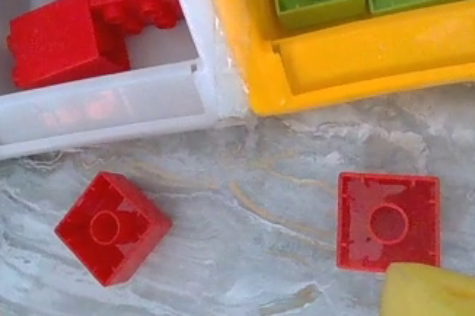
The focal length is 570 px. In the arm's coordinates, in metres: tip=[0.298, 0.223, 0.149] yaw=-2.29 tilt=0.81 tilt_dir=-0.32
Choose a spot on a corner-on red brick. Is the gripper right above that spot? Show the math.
Corner-on red brick: pixel (111, 226)
Spot straight below the gripper: (321, 268)
Gap right in the image ≈ -0.076 m
Gap up in the image ≈ 0.017 m
Image right, in the arm's axes = (cos(yaw), sin(yaw)) = (cos(-2.29), sin(-2.29)) = (-0.659, -0.752)
Image up, in the arm's axes = (-sin(yaw), cos(yaw)) = (0.752, -0.659)
Move = gap right × image right + gap up × image up = -0.076 × (-0.659, -0.752) + 0.017 × (0.752, -0.659) = (0.063, 0.046) m
New position = tip + move = (0.298, 0.223) + (0.063, 0.046) = (0.361, 0.269) m
Distance to move = √(0.063² + 0.046²) = 0.078 m
Lined up (within 0.02 m)? 0.078 ≥ 0.02, so no
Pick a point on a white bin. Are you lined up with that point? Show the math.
White bin: pixel (88, 112)
Spot straight below the gripper: (321, 268)
Gap right in the image ≈ -0.075 m
Gap up in the image ≈ 0.058 m
Image right, in the arm's axes = (cos(yaw), sin(yaw)) = (cos(-2.29), sin(-2.29)) = (-0.659, -0.752)
Image up, in the arm's axes = (-sin(yaw), cos(yaw)) = (0.752, -0.659)
Move = gap right × image right + gap up × image up = -0.075 × (-0.659, -0.752) + 0.058 × (0.752, -0.659) = (0.093, 0.018) m
New position = tip + move = (0.298, 0.223) + (0.093, 0.018) = (0.391, 0.241) m
Distance to move = √(0.093² + 0.018²) = 0.095 m
Lined up (within 0.02 m)? 0.095 ≥ 0.02, so no
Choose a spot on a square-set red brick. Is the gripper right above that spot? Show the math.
Square-set red brick: pixel (386, 220)
Spot straight below the gripper: (321, 268)
Gap right in the image ≈ 0.026 m
Gap up in the image ≈ 0.016 m
Image right, in the arm's axes = (cos(yaw), sin(yaw)) = (cos(-2.29), sin(-2.29)) = (-0.659, -0.752)
Image up, in the arm's axes = (-sin(yaw), cos(yaw)) = (0.752, -0.659)
Move = gap right × image right + gap up × image up = 0.026 × (-0.659, -0.752) + 0.016 × (0.752, -0.659) = (-0.005, -0.030) m
New position = tip + move = (0.298, 0.223) + (-0.005, -0.030) = (0.293, 0.193) m
Distance to move = √((-0.005)² + (-0.030)²) = 0.030 m
Lined up (within 0.02 m)? 0.030 ≥ 0.02, so no
